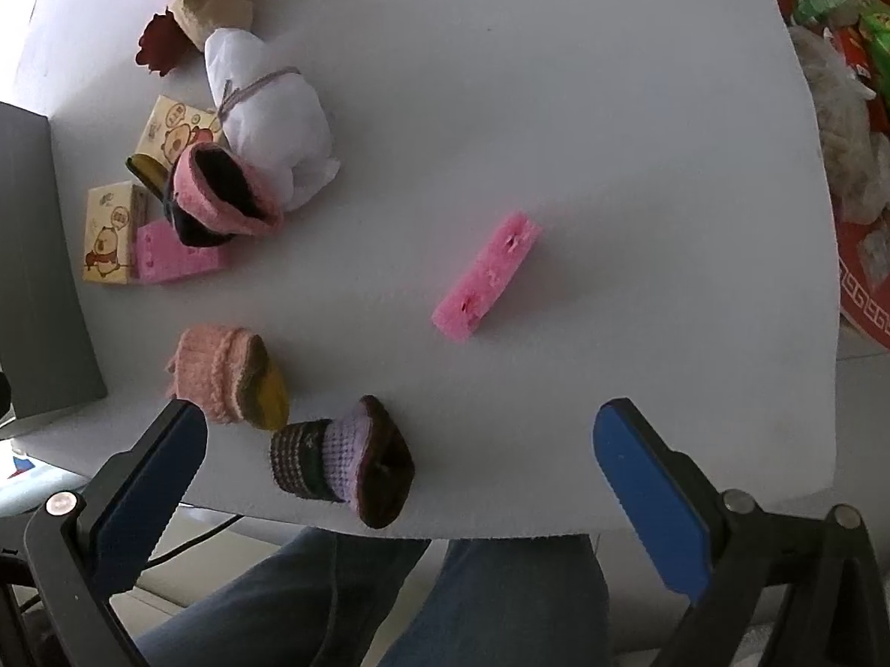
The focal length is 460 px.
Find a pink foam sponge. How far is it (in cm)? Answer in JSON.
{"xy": [461, 310], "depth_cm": 23.4}
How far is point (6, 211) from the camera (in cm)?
26.1
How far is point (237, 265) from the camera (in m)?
0.287
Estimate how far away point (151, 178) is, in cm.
27.3
